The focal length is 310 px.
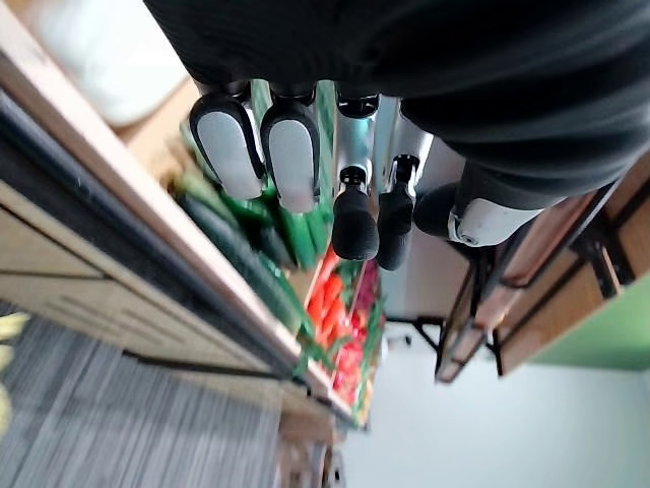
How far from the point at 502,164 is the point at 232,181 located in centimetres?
8.0

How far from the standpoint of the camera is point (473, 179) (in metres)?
0.090

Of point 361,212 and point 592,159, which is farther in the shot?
point 361,212

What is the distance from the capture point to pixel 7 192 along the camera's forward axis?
0.201m

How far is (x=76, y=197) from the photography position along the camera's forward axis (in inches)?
7.85

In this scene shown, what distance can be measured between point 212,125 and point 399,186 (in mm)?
84

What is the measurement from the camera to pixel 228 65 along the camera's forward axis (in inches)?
3.02

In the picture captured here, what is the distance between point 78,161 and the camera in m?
0.182

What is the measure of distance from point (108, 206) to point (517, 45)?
9.45 inches

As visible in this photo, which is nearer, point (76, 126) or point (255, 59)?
point (255, 59)

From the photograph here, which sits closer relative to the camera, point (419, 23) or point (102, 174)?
point (419, 23)

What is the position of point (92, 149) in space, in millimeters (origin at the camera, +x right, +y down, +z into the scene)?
(-139, -60, 178)

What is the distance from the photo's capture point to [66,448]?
0.739 meters

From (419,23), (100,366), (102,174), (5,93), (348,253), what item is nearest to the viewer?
(419,23)

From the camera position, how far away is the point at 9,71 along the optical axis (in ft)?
0.458

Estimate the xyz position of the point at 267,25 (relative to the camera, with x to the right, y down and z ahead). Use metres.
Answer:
(-0.013, -0.045, 0.062)

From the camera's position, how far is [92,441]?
79.8 cm

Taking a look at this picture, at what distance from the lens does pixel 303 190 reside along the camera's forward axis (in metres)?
0.112

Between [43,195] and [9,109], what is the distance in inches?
2.49

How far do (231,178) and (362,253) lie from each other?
0.180 ft

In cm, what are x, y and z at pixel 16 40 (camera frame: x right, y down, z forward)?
(-14.4, -9.7, 13.6)

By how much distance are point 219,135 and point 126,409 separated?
1090 mm

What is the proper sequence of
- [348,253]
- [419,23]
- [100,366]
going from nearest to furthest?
1. [419,23]
2. [348,253]
3. [100,366]
